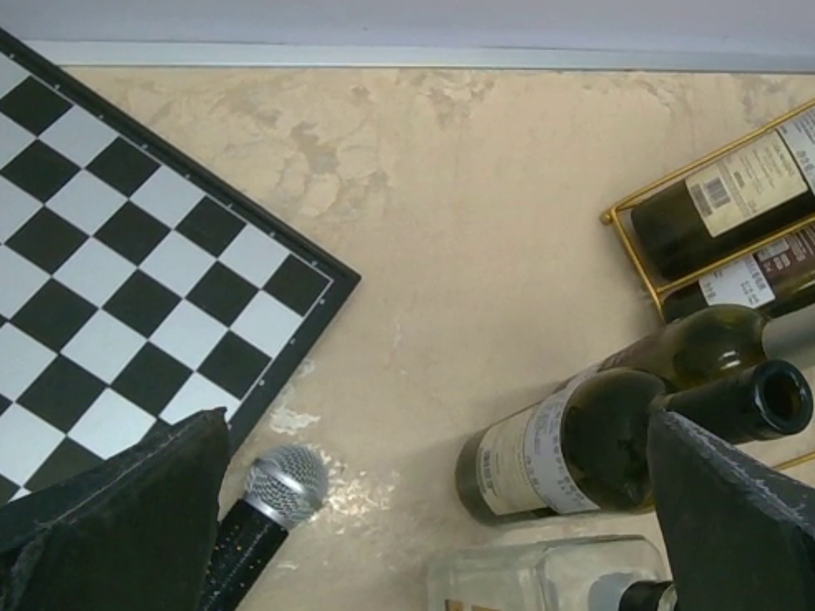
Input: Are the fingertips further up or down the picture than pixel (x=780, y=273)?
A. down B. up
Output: A
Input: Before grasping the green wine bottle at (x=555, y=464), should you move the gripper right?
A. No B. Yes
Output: B
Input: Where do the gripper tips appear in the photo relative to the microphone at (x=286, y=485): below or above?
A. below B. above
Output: B
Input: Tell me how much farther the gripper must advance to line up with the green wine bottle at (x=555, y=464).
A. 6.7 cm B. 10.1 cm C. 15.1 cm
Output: B
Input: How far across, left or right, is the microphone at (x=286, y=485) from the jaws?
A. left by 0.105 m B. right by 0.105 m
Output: A
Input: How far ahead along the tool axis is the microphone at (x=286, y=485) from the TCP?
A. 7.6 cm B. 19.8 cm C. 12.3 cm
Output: C
